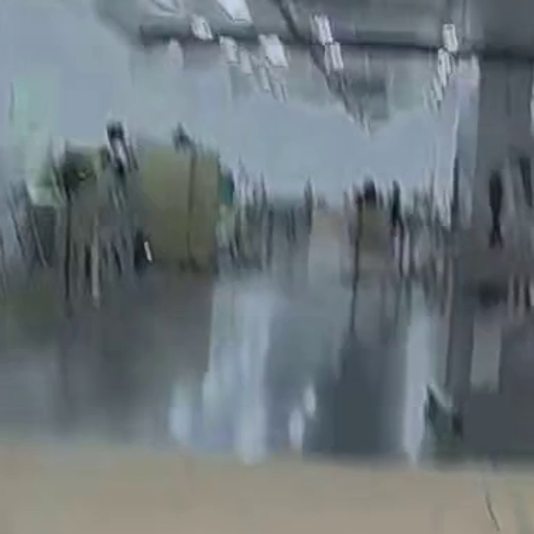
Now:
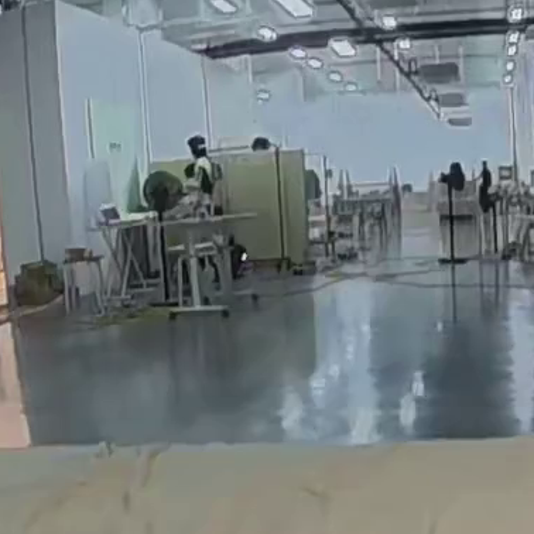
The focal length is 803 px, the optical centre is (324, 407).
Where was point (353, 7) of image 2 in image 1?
[291, 12]
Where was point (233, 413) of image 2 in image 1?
[120, 408]
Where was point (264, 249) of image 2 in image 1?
[170, 246]
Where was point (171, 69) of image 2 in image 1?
[100, 51]
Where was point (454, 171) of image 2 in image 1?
[368, 189]
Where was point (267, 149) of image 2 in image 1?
[185, 144]
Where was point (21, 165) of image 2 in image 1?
out of view
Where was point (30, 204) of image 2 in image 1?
out of view
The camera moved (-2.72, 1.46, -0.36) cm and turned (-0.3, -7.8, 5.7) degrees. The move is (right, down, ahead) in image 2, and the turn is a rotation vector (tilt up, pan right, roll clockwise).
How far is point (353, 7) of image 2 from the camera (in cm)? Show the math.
In image 1: (291, 12)
Lens distortion: too large to triangulate
Depth by eye ≈ 700.8 cm
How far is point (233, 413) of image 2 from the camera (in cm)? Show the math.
In image 1: (120, 408)
Lens distortion: small
Without the rotation = (120, 408) rotated by (0.3, 7.8, -5.7) degrees = (234, 418)
Parallax in y = 418 - 413 = 5 px, too small to triangulate
Depth by eye ≈ 347.5 cm
